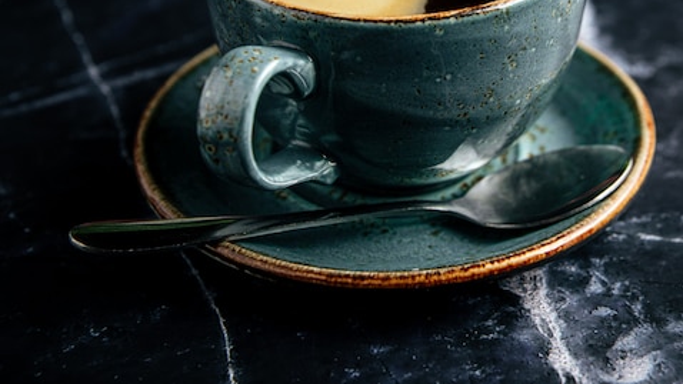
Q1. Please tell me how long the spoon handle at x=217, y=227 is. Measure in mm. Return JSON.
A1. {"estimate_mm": 87}

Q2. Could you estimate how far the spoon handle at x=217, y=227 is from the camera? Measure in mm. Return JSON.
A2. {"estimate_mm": 340}

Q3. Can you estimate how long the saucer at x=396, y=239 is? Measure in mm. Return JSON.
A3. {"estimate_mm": 122}

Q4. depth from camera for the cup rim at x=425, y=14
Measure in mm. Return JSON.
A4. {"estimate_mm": 331}

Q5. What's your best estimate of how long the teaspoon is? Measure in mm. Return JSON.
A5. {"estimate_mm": 137}

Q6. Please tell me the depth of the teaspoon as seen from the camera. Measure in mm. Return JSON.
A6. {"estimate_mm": 359}

